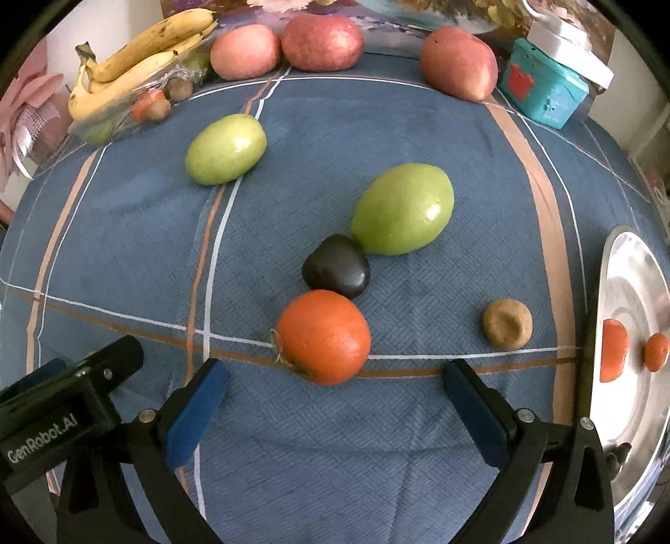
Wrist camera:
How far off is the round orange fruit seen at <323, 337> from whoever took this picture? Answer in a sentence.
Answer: The round orange fruit seen at <323, 337> is at a depth of 8.1 centimeters.
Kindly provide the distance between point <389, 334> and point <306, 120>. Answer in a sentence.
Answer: Measured in 3D, the distance from point <389, 334> to point <306, 120> is 14.5 centimeters.
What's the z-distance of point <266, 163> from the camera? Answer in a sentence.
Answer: From the look of it, point <266, 163> is 13.9 centimeters from the camera.
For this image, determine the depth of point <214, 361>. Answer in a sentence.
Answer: Measured from the camera, point <214, 361> is 9.6 centimeters away.
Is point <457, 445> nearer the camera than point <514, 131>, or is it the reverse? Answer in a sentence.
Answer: In this photo, of point <457, 445> and point <514, 131>, the one closer to the camera is point <457, 445>.
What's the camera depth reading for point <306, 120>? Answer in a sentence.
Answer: Point <306, 120> is at a depth of 14.8 centimeters.
